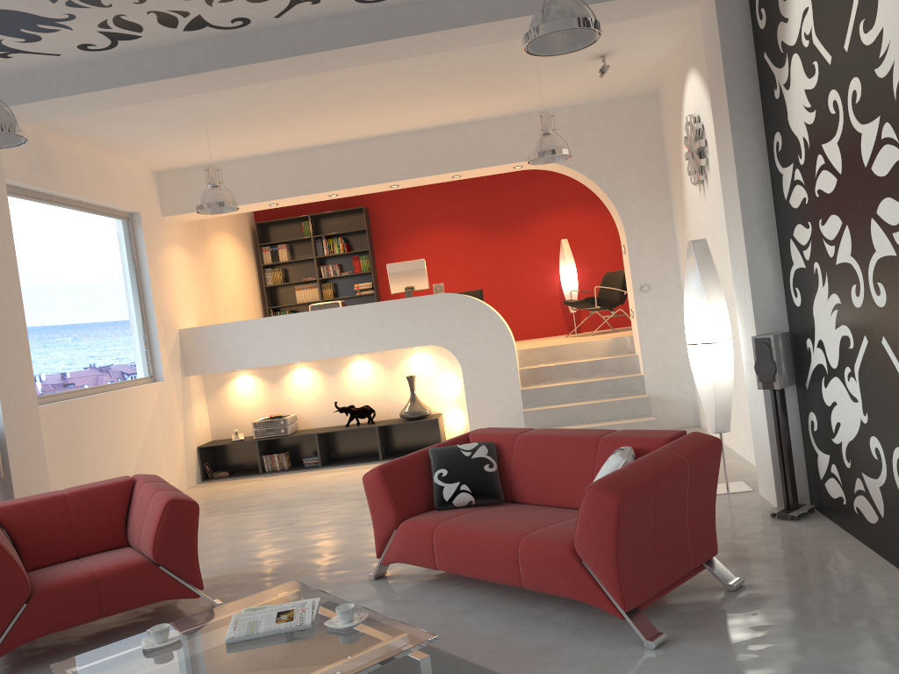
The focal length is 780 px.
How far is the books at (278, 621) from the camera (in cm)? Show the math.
Opposite edges: (228, 628), (317, 610)
True span ≈ 38.0 cm
Span in the image = √((317 - 228)² + (628 - 610)²) = 91 px
Depth = focal length · true span / span in the image = 780 · 38.0 / 91 = 325.7 cm
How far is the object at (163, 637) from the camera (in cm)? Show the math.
Opposite edges: (142, 648), (180, 633)
True span ≈ 17.0 cm
Span in the image = √((180 - 142)² + (648 - 633)²) = 41 px
Depth = focal length · true span / span in the image = 780 · 17.0 / 41 = 323.4 cm
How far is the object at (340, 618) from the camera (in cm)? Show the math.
Opposite edges: (326, 620), (363, 620)
True span ≈ 15.1 cm
Span in the image = 363 - 326 = 37 px
Depth = focal length · true span / span in the image = 780 · 15.1 / 37 = 318.3 cm
